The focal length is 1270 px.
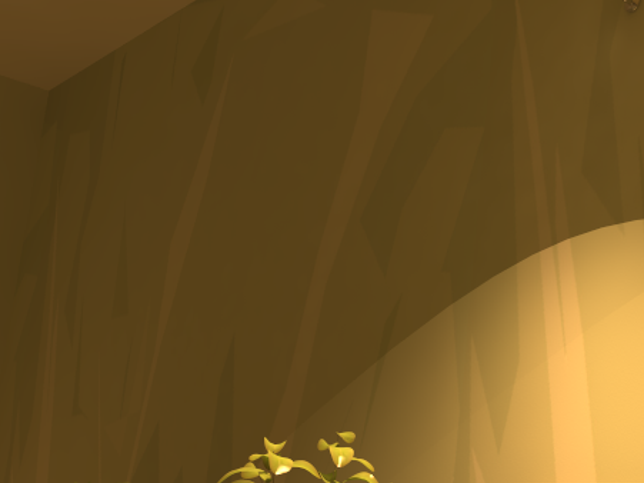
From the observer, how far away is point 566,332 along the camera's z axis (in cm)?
228

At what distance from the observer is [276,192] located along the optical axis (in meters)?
3.30

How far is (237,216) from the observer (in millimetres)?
3447

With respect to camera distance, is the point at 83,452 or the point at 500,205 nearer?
the point at 500,205

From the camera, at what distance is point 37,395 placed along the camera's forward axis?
4.33m

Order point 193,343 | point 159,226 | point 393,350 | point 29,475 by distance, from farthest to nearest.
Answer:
point 29,475
point 159,226
point 193,343
point 393,350

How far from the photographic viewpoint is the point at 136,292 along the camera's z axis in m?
3.87

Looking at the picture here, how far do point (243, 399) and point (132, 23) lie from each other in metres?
1.59

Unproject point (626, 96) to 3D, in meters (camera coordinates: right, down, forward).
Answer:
(0.56, -0.27, 2.30)

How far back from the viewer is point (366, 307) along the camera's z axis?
2.84 metres

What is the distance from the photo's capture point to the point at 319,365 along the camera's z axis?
9.65ft

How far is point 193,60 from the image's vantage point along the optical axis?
12.9 ft

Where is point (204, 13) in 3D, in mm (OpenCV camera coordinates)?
(-353, -692, 3932)

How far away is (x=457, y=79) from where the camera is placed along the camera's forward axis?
2755 mm

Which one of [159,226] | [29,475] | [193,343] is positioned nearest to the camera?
[193,343]

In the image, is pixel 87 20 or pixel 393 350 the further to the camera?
pixel 87 20

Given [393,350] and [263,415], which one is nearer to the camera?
[393,350]

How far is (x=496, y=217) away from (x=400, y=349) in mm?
369

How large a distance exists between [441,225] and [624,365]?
0.64 metres

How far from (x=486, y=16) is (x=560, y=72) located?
312 mm

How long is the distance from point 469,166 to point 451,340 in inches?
14.7

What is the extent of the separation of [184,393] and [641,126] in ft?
5.43

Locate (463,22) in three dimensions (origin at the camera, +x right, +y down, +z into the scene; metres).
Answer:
(0.31, -0.48, 2.79)
